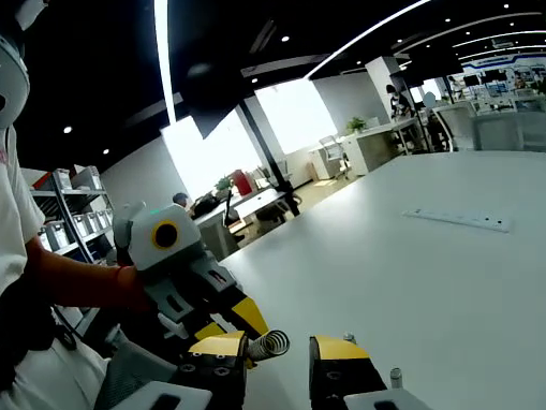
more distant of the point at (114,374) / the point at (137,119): point at (137,119)
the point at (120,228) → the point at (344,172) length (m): 4.71
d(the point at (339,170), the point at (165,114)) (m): 3.76
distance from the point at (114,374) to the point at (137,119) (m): 4.33
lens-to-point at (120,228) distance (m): 0.18
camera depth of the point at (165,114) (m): 3.88
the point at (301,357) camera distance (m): 0.27
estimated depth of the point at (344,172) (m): 4.54
